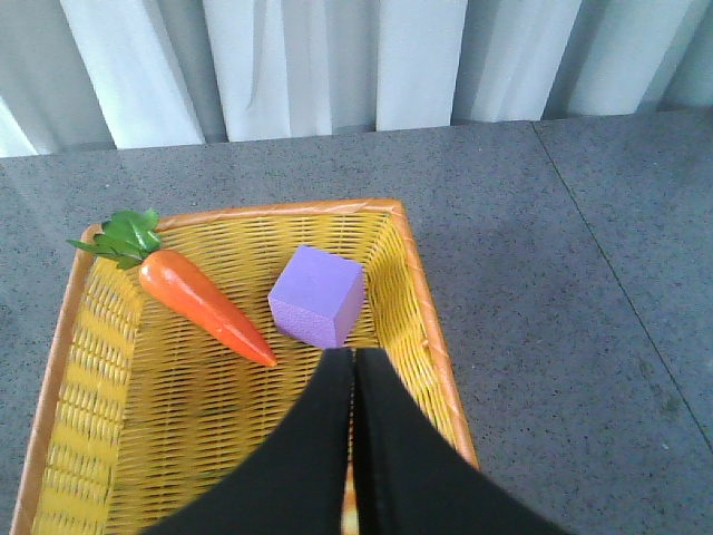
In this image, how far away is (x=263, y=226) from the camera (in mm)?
503

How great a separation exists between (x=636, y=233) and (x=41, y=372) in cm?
58.9

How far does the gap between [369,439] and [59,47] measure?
25.33 inches

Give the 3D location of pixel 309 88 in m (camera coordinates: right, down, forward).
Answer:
(-0.050, -0.189, 0.626)

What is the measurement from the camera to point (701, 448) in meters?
0.439

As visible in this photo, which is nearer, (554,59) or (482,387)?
(482,387)

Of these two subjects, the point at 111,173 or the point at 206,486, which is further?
the point at 111,173

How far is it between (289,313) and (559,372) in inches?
9.47

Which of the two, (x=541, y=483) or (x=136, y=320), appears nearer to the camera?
(x=541, y=483)

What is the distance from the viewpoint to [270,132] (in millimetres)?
658

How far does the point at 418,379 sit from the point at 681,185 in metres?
0.424

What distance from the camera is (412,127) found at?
686mm

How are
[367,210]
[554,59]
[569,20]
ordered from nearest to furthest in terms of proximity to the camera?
1. [367,210]
2. [569,20]
3. [554,59]

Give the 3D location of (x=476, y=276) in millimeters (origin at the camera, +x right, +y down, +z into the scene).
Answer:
(122, 22, 544)

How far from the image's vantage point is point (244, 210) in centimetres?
49.9

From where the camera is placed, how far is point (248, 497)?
0.207 ft

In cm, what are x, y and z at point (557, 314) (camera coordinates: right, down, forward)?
(19.2, 5.7, 51.8)

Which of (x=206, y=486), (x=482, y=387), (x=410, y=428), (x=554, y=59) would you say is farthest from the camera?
(x=554, y=59)

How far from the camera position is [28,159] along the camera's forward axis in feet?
2.070

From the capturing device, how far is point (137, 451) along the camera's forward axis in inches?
16.55

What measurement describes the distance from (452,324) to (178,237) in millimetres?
260

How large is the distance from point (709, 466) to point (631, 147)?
38.8 centimetres

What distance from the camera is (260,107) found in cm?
62.8
